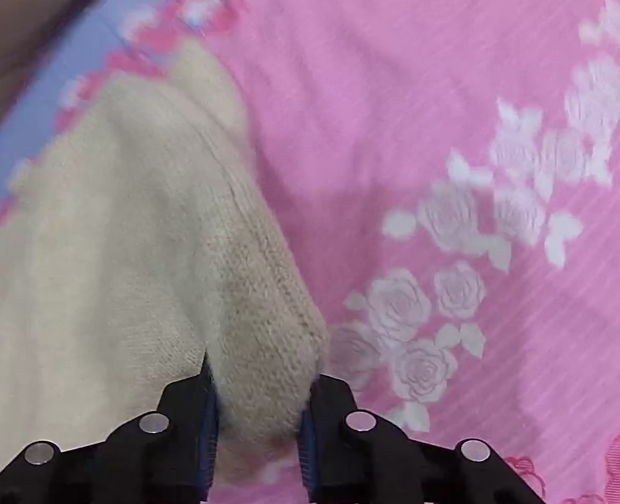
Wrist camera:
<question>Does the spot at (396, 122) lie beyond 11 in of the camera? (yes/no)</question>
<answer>No.</answer>
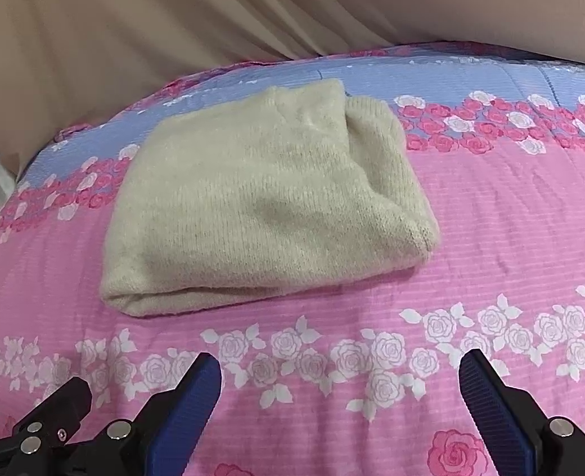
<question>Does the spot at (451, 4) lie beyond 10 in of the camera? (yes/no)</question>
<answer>Yes.</answer>
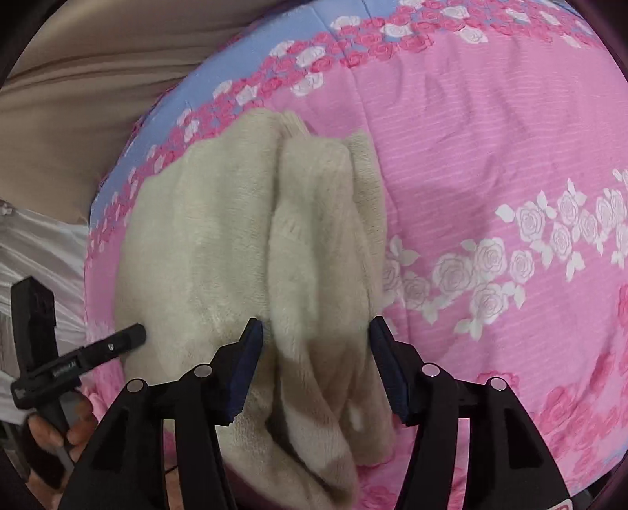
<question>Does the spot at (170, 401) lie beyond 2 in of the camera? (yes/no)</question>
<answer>Yes.</answer>
